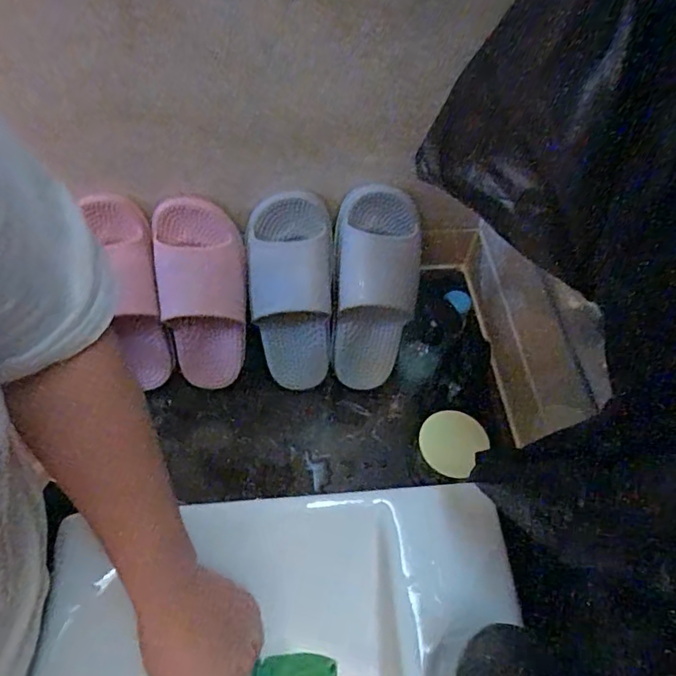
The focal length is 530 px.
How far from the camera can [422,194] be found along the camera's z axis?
1.997ft

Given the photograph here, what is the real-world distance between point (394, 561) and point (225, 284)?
355mm

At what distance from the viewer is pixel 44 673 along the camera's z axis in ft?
1.50

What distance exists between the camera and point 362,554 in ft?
1.74

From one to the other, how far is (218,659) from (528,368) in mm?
410

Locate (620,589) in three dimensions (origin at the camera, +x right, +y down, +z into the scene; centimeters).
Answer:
(23.4, 20.8, 43.6)

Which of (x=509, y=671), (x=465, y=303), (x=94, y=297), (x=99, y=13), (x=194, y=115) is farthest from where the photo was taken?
(x=465, y=303)

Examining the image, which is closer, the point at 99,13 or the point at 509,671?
the point at 99,13

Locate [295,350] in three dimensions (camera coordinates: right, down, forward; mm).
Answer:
(-55, 17, 683)

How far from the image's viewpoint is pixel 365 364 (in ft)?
2.39

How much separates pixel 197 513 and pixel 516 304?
0.40 metres

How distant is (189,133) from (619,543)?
554 millimetres

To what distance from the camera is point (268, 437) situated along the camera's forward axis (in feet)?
2.32

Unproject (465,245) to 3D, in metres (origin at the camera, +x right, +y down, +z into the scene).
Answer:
(0.171, -0.124, 0.708)

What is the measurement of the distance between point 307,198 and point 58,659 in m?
0.51

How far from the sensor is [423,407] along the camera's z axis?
0.72m

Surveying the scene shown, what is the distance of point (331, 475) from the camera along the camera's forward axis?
704 mm

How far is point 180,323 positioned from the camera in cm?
63.8

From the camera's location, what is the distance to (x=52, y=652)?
0.46m

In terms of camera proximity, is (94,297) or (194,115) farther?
(194,115)

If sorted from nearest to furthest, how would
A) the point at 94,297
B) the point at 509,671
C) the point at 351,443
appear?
the point at 94,297, the point at 509,671, the point at 351,443

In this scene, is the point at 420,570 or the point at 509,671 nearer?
the point at 509,671

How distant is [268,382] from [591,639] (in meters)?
0.45
